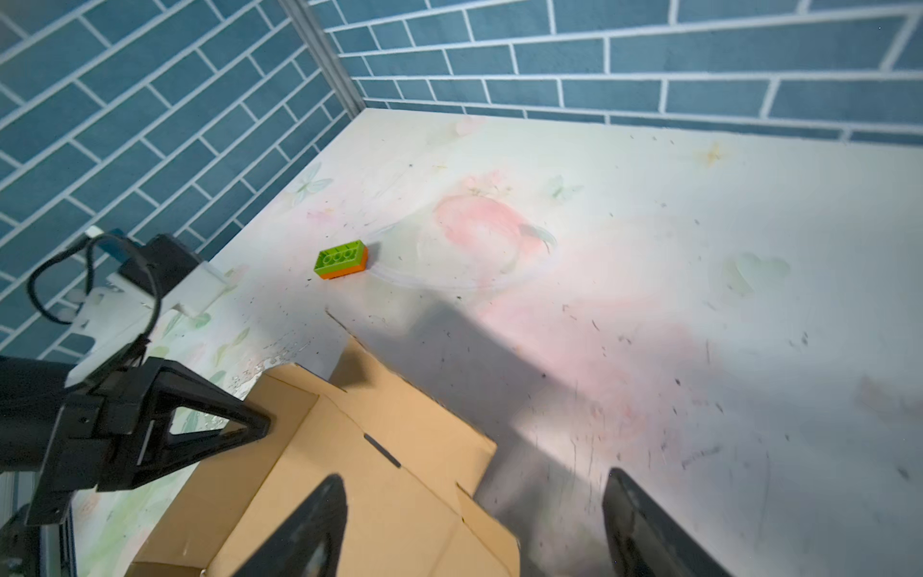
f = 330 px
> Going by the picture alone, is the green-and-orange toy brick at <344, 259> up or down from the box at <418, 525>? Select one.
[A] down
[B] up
B
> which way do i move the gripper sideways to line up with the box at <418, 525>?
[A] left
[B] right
A
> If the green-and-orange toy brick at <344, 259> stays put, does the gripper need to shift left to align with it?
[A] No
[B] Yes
B
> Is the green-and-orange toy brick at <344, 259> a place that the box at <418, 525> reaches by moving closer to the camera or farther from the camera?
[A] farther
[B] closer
A
